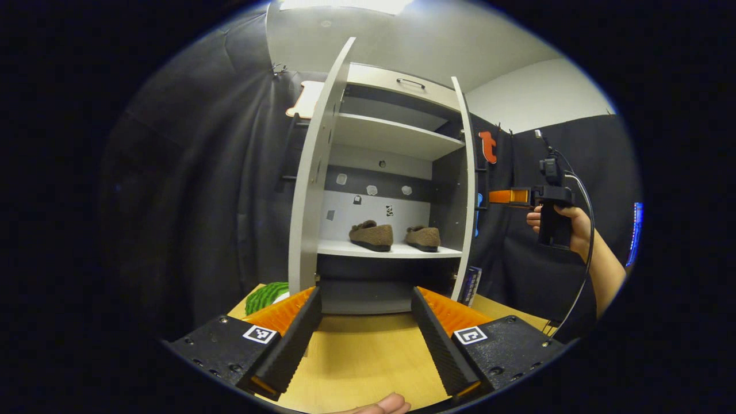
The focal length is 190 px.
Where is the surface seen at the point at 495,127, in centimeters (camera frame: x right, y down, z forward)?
(94.0, -69.2, 98.5)

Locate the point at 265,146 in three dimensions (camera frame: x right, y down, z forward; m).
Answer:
(-0.480, -0.338, 0.719)

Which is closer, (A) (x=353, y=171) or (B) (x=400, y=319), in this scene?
(B) (x=400, y=319)

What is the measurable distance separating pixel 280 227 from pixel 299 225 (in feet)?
2.078

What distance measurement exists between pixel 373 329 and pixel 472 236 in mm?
496

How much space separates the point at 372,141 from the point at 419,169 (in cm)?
27.2

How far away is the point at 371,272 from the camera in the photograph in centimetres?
77.5

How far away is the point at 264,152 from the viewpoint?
28.30 inches

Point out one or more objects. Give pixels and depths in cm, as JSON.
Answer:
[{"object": "shoe cabinet", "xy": [397, 138], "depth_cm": 63.7}]

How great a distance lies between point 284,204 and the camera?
757mm

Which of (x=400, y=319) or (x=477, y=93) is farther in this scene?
(x=477, y=93)

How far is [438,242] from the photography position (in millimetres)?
535

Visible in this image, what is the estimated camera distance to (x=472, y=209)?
522 mm

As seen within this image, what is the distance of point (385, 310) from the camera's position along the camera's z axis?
20.03 inches

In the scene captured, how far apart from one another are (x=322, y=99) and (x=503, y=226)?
126.2 centimetres

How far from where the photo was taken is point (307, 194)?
0.226 metres

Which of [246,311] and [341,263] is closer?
[246,311]

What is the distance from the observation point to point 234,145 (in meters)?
0.572
